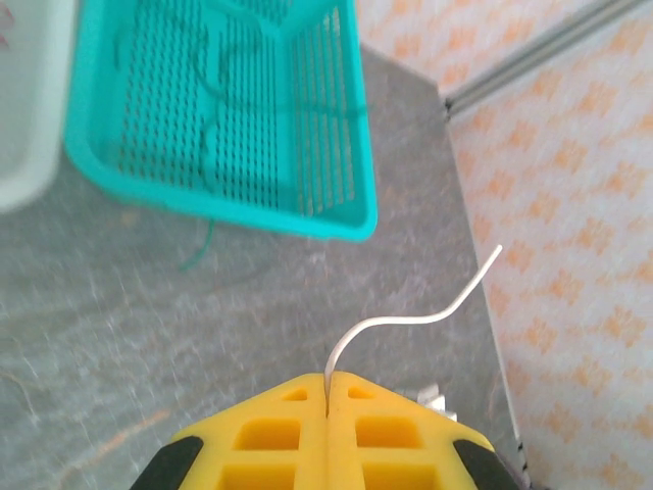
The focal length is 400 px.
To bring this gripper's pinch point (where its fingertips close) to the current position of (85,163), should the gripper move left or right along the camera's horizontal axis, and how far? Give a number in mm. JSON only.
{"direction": "left", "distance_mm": 142}

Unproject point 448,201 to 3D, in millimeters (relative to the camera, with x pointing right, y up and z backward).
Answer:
(217, 76, -687)

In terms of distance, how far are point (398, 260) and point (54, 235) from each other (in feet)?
1.322

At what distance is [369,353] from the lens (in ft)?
1.570

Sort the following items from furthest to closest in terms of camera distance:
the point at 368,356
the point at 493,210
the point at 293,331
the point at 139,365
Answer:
the point at 493,210
the point at 368,356
the point at 293,331
the point at 139,365

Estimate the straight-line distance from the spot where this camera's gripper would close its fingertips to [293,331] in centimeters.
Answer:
33.3

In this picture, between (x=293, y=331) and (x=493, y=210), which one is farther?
(x=493, y=210)

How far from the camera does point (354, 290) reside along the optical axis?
49.1 centimetres

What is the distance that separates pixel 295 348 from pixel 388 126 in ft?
1.283

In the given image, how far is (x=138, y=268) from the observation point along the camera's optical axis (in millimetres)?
340

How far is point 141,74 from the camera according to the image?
1.281 ft

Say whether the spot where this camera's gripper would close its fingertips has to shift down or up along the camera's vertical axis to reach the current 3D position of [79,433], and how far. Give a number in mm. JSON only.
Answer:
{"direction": "down", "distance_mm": 99}

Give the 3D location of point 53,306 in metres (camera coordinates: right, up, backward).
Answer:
(-0.199, -0.045, -0.296)

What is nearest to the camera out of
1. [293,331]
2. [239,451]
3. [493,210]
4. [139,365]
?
[239,451]

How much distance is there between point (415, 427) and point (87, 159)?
0.245 metres

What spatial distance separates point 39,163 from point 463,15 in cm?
64.0

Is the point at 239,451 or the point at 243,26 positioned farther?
the point at 243,26

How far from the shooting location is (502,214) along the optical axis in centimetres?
75.4

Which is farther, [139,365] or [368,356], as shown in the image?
[368,356]

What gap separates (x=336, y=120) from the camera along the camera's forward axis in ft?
1.436

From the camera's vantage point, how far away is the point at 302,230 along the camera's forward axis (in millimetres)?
329

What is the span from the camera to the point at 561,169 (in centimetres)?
67.9

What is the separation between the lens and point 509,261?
73.7cm

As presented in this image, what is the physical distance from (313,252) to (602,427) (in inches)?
20.99

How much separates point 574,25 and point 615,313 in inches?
18.45

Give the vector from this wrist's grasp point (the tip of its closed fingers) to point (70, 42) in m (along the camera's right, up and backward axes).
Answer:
(-0.159, 0.163, -0.157)

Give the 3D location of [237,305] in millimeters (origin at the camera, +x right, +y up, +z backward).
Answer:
(-82, -58, -389)
